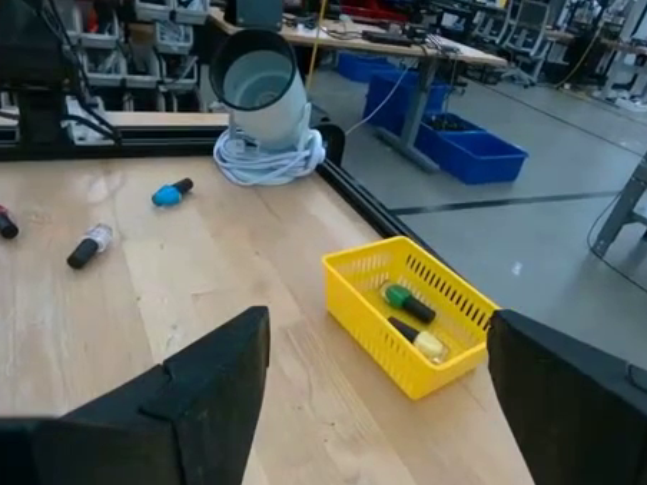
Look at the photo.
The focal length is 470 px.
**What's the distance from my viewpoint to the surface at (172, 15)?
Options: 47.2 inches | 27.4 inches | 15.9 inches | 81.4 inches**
81.4 inches

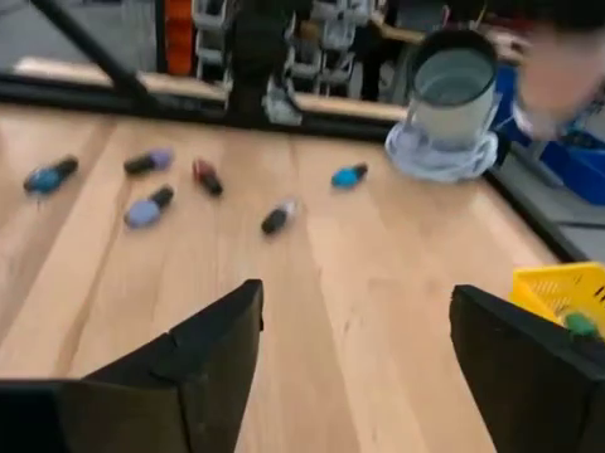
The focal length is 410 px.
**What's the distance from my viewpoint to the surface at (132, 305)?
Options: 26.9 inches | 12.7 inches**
12.7 inches

